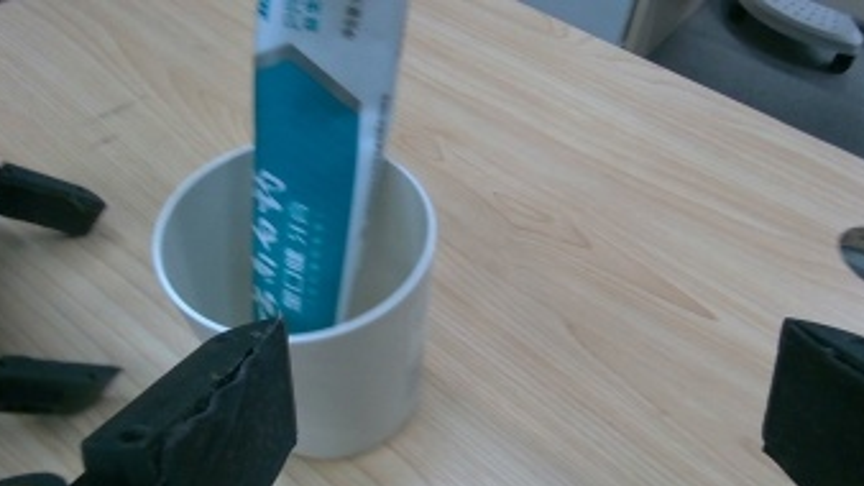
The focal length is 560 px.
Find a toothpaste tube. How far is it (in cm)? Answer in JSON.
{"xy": [325, 57], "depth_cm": 14.2}
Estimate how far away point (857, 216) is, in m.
0.327
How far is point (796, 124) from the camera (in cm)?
141.9
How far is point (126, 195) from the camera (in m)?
0.287
